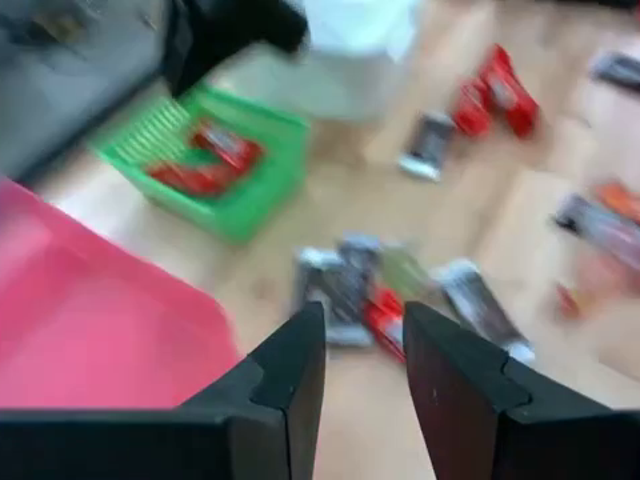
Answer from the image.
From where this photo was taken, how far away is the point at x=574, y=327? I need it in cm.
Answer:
Its depth is about 27.2 cm.
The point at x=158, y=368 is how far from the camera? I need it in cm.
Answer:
Looks like 29.5 cm.
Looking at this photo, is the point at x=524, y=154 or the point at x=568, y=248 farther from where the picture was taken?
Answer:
The point at x=524, y=154 is the more distant one.
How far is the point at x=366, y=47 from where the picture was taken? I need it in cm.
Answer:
It's about 35.2 cm away.
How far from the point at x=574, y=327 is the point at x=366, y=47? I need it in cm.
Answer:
That's roughly 25.9 cm.
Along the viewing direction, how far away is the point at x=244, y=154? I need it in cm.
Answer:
Roughly 38.8 cm.
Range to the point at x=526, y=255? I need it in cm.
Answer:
I'd say 30.8 cm.
